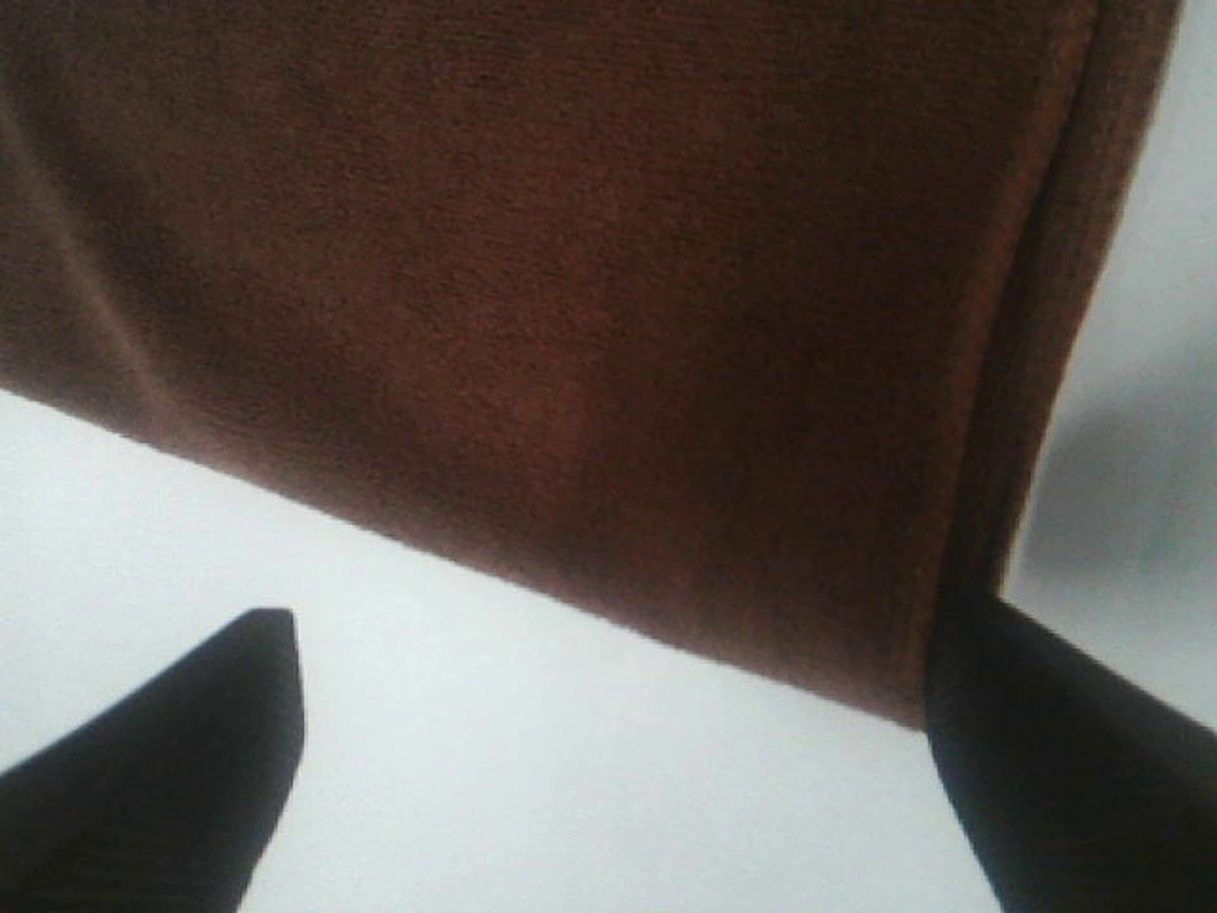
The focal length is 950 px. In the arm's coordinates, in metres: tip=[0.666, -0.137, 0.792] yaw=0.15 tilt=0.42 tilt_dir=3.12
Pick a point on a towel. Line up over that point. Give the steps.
Towel: at (573, 286)
Where the gripper would land: (677, 583)
Gap right in the image ≈ -0.019 m
Gap up in the image ≈ 0.043 m
Image right, in the arm's axes = (cos(yaw), sin(yaw)) = (cos(0.15), sin(0.15)) = (0.989, 0.149)
Image up, in the arm's axes = (-sin(yaw), cos(yaw)) = (-0.149, 0.989)
Move = gap right × image right + gap up × image up = -0.019 × (0.989, 0.149) + 0.043 × (-0.149, 0.989) = (-0.025, 0.040) m
Goal = tip + move = (0.666, -0.137) + (-0.025, 0.040) = (0.641, -0.097) m
Distance to move = √((-0.025)² + 0.040²) = 0.047 m
Lined up already (within 0.02 m)? 0.047 ≥ 0.02, so no
